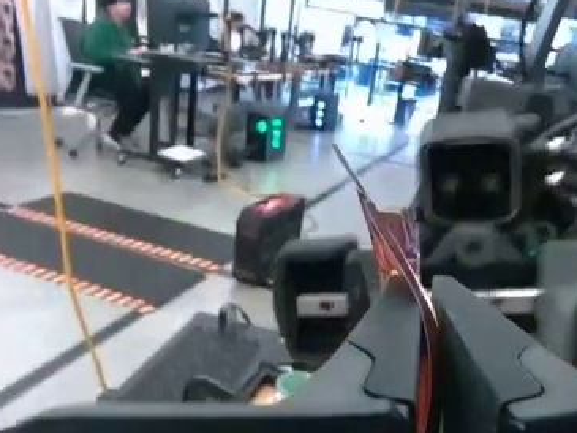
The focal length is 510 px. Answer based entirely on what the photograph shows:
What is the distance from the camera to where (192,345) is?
127.2cm

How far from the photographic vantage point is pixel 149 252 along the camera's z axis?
10.054 ft

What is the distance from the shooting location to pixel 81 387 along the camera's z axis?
6.490 ft

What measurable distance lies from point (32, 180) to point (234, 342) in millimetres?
3269

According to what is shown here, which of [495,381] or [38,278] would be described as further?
[38,278]

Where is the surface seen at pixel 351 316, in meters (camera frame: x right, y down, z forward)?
(0.030, 0.046, 0.236)

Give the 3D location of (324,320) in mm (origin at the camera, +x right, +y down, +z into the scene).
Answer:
(19, 50, 250)

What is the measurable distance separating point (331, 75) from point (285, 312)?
544.7 centimetres

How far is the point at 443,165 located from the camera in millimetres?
231

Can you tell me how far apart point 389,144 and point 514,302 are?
5255mm

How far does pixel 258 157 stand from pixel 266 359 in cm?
417.4

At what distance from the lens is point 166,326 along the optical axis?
236.2 centimetres

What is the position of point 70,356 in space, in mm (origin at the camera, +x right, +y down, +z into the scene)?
(-834, 547, 2154)

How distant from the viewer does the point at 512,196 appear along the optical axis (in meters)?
0.226

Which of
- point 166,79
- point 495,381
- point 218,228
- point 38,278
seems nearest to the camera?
point 495,381

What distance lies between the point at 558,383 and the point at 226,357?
122.4 centimetres

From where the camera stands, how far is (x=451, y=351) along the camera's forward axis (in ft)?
0.265

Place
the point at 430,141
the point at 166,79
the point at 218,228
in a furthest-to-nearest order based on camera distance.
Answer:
1. the point at 166,79
2. the point at 218,228
3. the point at 430,141

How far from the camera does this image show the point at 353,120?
5.512 m

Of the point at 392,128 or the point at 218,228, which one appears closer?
the point at 218,228

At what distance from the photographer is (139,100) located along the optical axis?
4827 millimetres

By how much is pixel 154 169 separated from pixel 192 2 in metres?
1.502

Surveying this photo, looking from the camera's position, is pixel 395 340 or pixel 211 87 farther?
pixel 211 87
